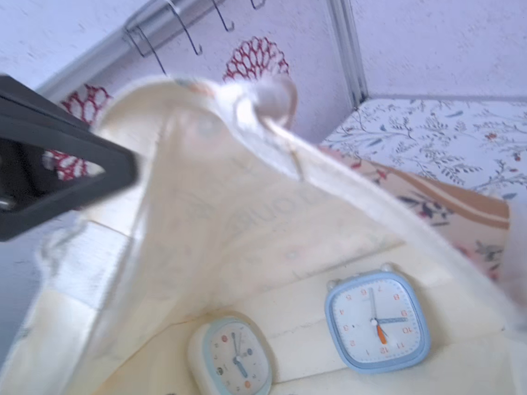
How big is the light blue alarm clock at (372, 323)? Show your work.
True span ≈ 8.2 cm
Edge pixels: (332, 336), (421, 309)
Span in the image = sqrt((421 - 332)^2 + (336 - 309)^2) = 93 px
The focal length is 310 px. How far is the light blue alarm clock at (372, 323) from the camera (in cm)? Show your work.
Depth = focal length * true span / span in the image = 310 * 8.2 / 93 = 27.3 cm
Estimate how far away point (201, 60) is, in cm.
56.5
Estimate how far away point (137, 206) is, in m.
0.165
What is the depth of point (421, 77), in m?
0.649
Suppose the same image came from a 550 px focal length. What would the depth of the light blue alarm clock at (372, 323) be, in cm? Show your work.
Depth = focal length * true span / span in the image = 550 * 8.2 / 93 = 48.5 cm
